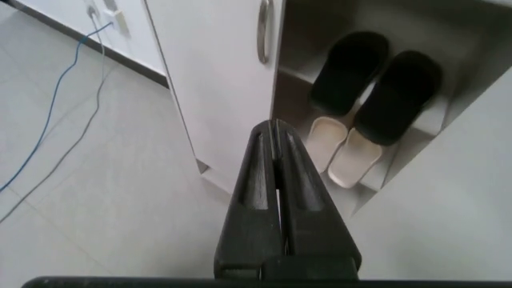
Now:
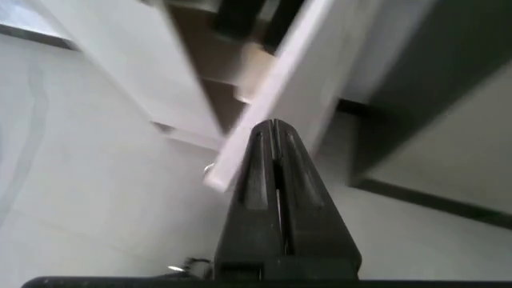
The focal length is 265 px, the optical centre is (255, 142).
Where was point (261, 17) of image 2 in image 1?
[359, 101]
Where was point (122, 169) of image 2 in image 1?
[146, 195]
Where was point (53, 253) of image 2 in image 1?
[46, 262]
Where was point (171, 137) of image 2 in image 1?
[204, 178]
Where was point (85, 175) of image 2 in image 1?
[108, 190]
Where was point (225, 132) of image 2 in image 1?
hidden
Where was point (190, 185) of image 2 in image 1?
[209, 232]
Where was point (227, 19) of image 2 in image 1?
[326, 95]
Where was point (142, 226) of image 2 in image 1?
[146, 261]
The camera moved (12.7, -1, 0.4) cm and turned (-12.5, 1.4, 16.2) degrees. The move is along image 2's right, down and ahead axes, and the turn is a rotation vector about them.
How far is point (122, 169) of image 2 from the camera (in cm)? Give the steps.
Match in image 1: (146, 195)
Lens distortion: small
Without the rotation = (146, 195) rotated by (12.5, -1.4, -16.2) degrees = (153, 166)
Disparity in x = 153 - 122 = 31 px
Pixels from centre = 153 - 255 = -102 px
Depth = (focal length · move right - pixels from centre · move ahead) / disparity = (265 · 12.7 - (-102) · 0.4) / 31 = (3365.5 - (-40.8)) / 31 = 3406.3 / 31 = 109.9 cm
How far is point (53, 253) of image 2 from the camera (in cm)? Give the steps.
Match in image 1: (46, 262)
Lens distortion: small
Without the rotation = (46, 262) rotated by (12.5, -1.4, -16.2) degrees = (86, 249)
Disparity in x = 86 - 53 = 33 px
Pixels from centre = 86 - 255 = -169 px
Depth = (focal length · move right - pixels from centre · move ahead) / disparity = (265 · 12.7 - (-169) · 0.4) / 33 = (3365.5 - (-67.6)) / 33 = 3433.1 / 33 = 104.0 cm
